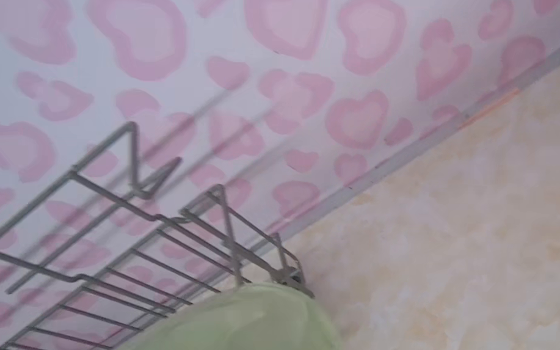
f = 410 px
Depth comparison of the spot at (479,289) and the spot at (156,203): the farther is the spot at (156,203).
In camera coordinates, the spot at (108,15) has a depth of 37.4 cm.
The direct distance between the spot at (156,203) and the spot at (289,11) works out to 24.5 cm.
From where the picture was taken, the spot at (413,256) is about 39.2 cm away.
